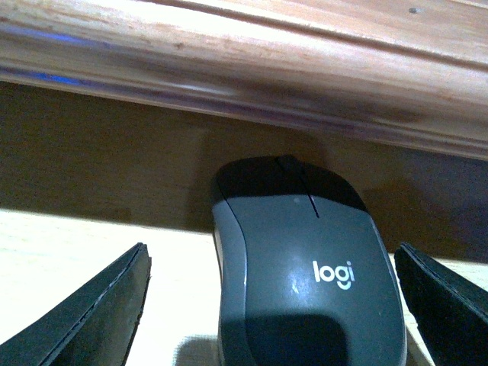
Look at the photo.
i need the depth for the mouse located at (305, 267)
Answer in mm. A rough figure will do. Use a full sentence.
Along the camera's viewing axis, the mouse located at (305, 267) is 89 mm out.
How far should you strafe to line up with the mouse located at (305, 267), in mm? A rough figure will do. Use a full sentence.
The side offset from the fingertips to the mouse located at (305, 267) works out to 10 mm right.
